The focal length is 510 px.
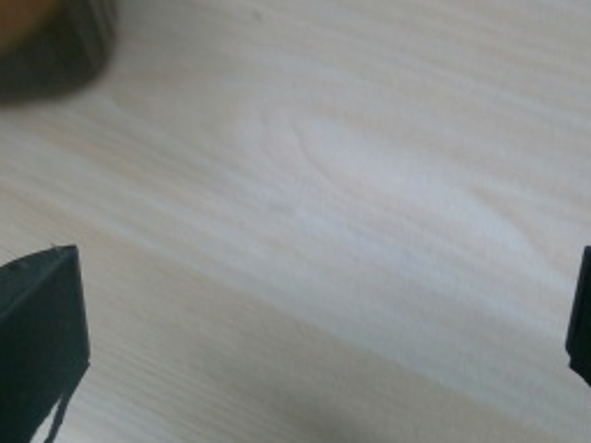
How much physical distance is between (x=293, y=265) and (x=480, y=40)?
0.127 meters

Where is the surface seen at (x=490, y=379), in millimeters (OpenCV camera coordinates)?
(61, 50, 159)

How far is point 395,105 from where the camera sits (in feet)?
0.649

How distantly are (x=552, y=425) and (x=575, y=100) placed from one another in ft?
0.408

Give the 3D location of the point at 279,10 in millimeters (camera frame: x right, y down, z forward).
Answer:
(-7, -90, 214)

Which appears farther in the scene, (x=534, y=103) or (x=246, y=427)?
(x=534, y=103)

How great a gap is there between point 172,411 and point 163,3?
164 millimetres

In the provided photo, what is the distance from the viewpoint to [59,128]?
0.187m

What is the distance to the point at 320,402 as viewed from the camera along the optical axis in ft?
0.505

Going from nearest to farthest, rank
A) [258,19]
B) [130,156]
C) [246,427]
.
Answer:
[246,427] → [130,156] → [258,19]

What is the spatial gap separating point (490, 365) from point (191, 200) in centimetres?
11.3

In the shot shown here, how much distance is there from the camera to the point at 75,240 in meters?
0.171

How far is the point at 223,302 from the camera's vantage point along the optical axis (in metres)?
0.165

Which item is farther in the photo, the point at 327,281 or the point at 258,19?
the point at 258,19

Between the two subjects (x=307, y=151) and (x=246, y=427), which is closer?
(x=246, y=427)

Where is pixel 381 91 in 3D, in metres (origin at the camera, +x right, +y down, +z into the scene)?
(0.034, -0.051, 0.200)

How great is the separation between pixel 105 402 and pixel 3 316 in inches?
3.96

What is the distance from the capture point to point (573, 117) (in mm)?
199

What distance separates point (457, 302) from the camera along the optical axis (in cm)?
16.8

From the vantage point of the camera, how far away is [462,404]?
0.510 feet

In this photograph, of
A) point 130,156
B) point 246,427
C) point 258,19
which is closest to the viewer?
point 246,427

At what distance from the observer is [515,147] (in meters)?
0.193

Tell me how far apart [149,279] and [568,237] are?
0.146 metres
